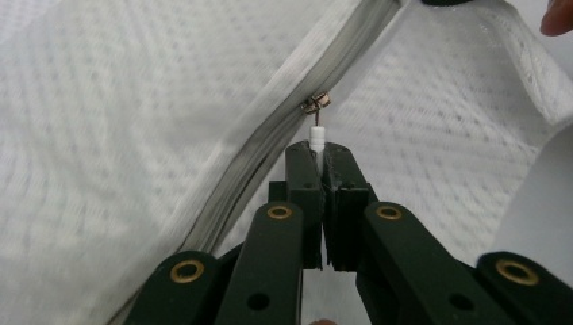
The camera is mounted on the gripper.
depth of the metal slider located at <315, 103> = 135 mm
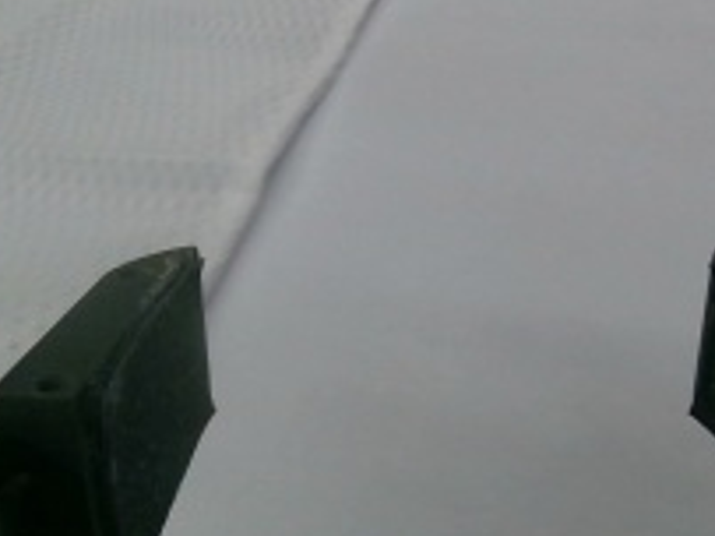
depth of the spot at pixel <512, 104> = 250 mm
